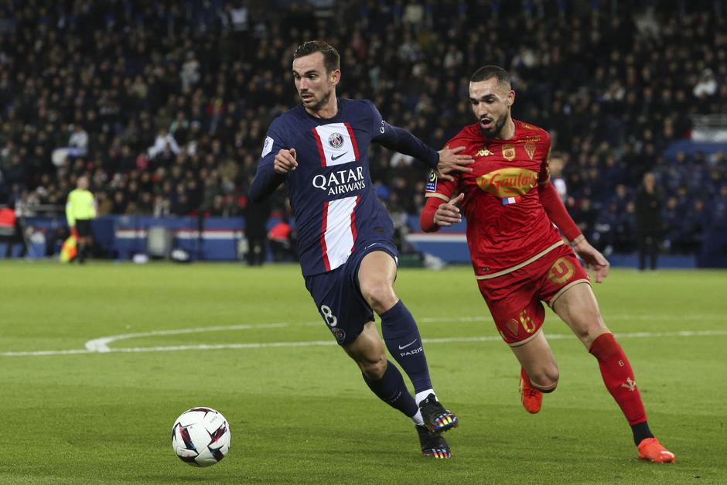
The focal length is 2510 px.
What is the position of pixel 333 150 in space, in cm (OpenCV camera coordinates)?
(-17, -52, 1409)

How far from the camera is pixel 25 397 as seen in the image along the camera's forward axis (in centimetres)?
1731

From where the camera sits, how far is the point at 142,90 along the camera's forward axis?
78.7 metres

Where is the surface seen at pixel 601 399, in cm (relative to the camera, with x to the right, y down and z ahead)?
(168, 111, 1772)

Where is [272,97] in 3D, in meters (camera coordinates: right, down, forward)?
(-2.66, -4.26, 73.50)

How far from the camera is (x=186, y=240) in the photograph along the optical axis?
66937mm

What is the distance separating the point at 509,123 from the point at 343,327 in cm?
195

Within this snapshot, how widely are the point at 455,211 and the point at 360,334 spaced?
85 cm

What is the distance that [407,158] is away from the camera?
66.1 meters

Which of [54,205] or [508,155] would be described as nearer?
[508,155]

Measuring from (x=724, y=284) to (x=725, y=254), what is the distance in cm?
1353

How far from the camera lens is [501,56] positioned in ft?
227

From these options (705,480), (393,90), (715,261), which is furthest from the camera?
(393,90)

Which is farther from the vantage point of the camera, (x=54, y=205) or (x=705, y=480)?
(x=54, y=205)

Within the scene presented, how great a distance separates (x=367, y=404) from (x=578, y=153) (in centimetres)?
4551

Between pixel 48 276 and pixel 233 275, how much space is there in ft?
13.1

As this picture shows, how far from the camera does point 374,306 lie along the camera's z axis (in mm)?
13047

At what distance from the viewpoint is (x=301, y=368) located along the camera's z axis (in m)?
21.1

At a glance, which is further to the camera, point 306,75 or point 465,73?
point 465,73

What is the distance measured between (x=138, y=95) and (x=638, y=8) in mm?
16999

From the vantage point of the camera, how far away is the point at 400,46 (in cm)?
7375

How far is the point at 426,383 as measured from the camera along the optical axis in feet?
42.8

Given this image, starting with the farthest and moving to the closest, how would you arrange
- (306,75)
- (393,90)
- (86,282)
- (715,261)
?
(393,90)
(715,261)
(86,282)
(306,75)
